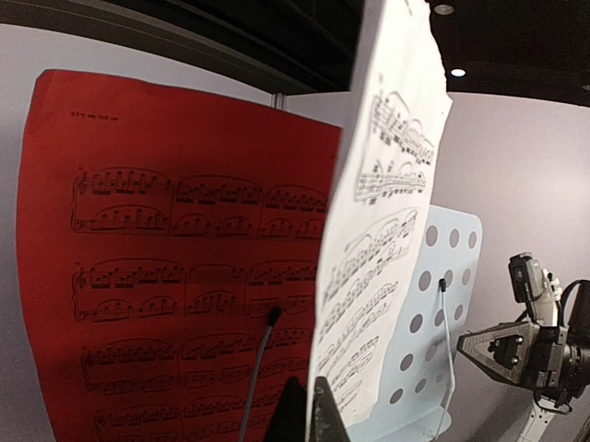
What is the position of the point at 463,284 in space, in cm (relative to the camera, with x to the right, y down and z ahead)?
(18.2, 6.2, 31.8)

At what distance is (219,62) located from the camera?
243.7 cm

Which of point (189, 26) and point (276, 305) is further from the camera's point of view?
point (189, 26)

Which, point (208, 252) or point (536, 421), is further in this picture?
point (536, 421)

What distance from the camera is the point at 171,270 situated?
0.508ft

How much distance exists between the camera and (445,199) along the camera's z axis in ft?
2.10

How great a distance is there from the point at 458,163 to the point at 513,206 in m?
0.15

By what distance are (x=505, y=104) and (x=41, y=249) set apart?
754mm

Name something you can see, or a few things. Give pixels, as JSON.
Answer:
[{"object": "white music sheet", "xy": [369, 276]}]

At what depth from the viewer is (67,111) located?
10.8 cm

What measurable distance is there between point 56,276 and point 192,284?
75 mm

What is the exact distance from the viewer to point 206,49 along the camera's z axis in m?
2.27

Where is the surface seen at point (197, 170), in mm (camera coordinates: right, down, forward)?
(-54, -31, 151)

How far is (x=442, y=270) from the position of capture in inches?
11.36

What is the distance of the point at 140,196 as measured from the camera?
13.8cm

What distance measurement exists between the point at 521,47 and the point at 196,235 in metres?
2.96

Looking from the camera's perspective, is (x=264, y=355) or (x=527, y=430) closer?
(x=264, y=355)

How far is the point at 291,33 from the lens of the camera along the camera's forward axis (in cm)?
259.1
